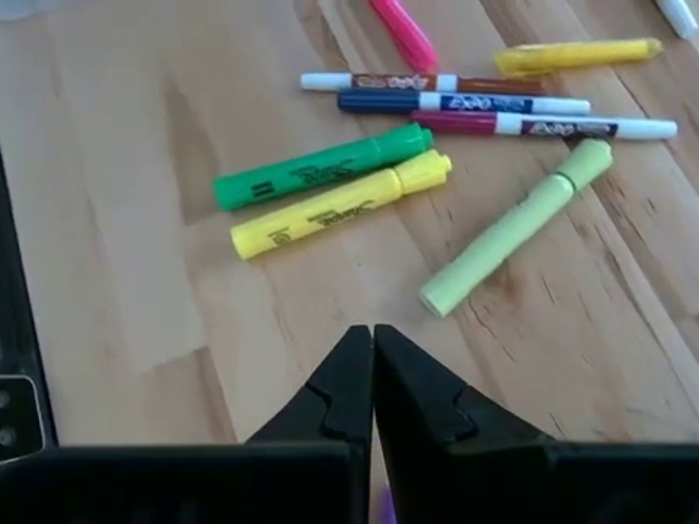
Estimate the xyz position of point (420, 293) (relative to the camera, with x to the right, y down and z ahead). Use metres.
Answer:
(0.035, 0.015, 0.234)

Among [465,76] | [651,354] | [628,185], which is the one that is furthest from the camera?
[465,76]

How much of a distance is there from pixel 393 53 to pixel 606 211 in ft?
0.492

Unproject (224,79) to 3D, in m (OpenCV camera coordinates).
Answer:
(-0.078, -0.115, 0.292)

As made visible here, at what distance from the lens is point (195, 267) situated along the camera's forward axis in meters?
0.263

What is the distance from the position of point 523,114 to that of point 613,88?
2.13 inches

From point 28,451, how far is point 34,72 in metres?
0.247

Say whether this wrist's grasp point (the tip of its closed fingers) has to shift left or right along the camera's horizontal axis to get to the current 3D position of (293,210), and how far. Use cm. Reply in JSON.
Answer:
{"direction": "left", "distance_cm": 3.6}

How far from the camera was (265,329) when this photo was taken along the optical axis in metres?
0.250

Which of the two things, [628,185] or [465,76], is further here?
[465,76]

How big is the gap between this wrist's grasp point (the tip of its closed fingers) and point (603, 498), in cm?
7.4

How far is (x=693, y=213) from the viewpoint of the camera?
242mm

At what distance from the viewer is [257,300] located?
0.254 metres

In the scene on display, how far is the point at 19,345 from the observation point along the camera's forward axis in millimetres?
260

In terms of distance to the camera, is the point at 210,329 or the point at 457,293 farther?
the point at 210,329

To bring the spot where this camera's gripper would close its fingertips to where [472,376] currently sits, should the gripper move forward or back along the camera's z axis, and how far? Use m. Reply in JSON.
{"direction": "forward", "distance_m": 0.124}

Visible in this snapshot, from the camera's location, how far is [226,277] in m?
0.259

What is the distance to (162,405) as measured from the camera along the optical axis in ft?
0.804

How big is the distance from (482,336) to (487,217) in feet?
0.207

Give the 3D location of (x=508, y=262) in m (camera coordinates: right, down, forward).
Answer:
(0.082, 0.000, 0.245)

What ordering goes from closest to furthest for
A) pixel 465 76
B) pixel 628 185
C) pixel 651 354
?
pixel 651 354
pixel 628 185
pixel 465 76

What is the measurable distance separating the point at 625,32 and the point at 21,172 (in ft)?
1.230

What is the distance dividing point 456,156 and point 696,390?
6.33 inches

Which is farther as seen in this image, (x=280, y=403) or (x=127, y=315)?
(x=127, y=315)

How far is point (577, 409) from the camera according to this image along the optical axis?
225 mm

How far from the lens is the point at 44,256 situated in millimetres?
275

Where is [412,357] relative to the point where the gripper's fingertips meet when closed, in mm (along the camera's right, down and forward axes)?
(5, -1, -24)
